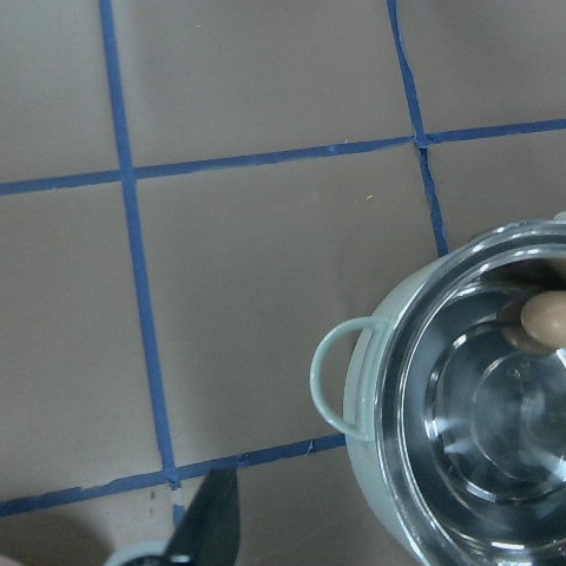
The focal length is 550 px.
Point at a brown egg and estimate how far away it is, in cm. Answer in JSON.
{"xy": [560, 318], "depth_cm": 39.6}
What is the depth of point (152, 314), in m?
0.424
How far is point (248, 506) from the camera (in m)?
0.411
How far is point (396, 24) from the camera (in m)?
0.493
